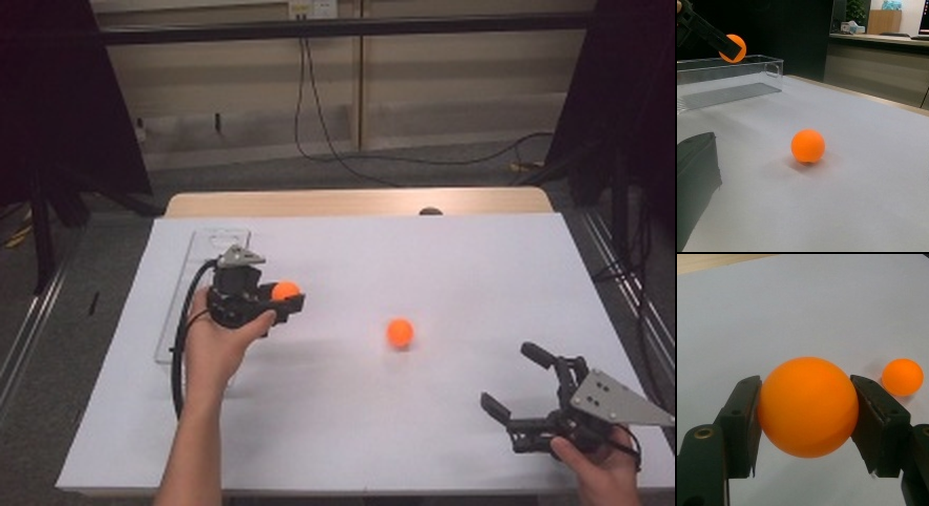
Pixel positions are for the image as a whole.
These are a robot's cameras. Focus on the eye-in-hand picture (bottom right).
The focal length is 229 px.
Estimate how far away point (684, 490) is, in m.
0.048
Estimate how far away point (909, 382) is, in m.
0.227
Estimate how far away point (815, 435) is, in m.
0.073
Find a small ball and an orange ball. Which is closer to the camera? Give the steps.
Small ball: pixel (903, 377), depth: about 22.8 cm
Orange ball: pixel (807, 407), depth: about 6.9 cm
Comparison: 6.9 < 22.8
Closer to the camera: orange ball
